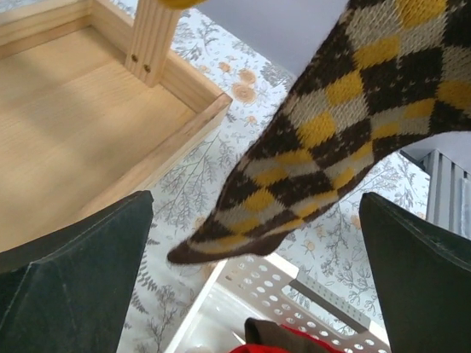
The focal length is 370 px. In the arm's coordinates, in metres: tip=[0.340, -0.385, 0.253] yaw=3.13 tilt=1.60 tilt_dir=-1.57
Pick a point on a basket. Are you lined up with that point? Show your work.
Basket: at (241, 295)
Spot straight below the gripper: (256, 198)
Error right in the picture ≈ 0.084 m, ignoring height (the point only appears left of the landing spot because of the viewpoint)
Error up in the picture ≈ 0.051 m, ignoring height (the point only appears below the landing spot because of the viewpoint)
Picture right, in the arm's axes = (cos(yaw), sin(yaw)) = (cos(3.13), sin(3.13)) = (-1.000, 0.012)
Picture up, in the arm's axes = (-sin(yaw), cos(yaw)) = (-0.012, -1.000)
Move = error right × picture right + error up × picture up = 0.084 × (-1.000, 0.012) + 0.051 × (-0.012, -1.000) = (-0.085, -0.050) m
New position = tip + move = (0.340, -0.385) + (-0.085, -0.050) = (0.255, -0.435) m
Length of the move = √((-0.085)² + (-0.050)²) = 0.099 m
Lined up (within 0.02 m)? 0.099 ≥ 0.02, so no
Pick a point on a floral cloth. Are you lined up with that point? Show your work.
Floral cloth: at (324, 248)
Spot straight below the gripper: (256, 198)
Error right in the picture ≈ 0.196 m
Error up in the picture ≈ 0.129 m, ignoring height (the point only appears below the landing spot because of the viewpoint)
Picture right, in the arm's axes = (cos(yaw), sin(yaw)) = (cos(3.13), sin(3.13)) = (-1.000, 0.012)
Picture up, in the arm's axes = (-sin(yaw), cos(yaw)) = (-0.012, -1.000)
Move = error right × picture right + error up × picture up = 0.196 × (-1.000, 0.012) + 0.129 × (-0.012, -1.000) = (-0.198, -0.127) m
New position = tip + move = (0.340, -0.385) + (-0.198, -0.127) = (0.142, -0.512) m
Length of the move = √((-0.198)² + (-0.127)²) = 0.235 m
Lined up (within 0.02 m)? 0.235 ≥ 0.02, so no
